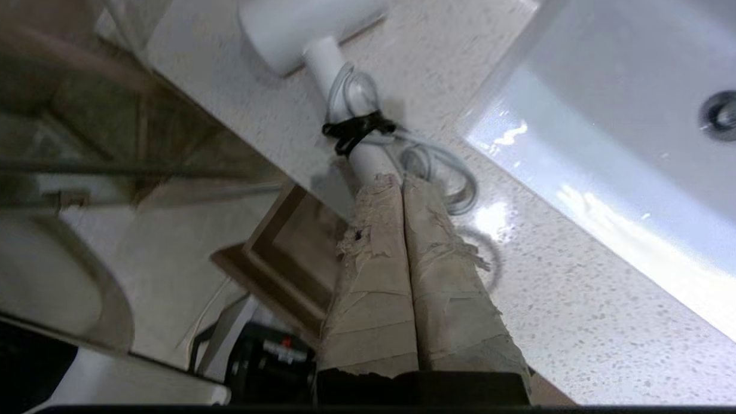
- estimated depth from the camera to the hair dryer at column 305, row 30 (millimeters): 332
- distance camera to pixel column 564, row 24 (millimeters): 352
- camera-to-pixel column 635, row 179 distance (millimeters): 351
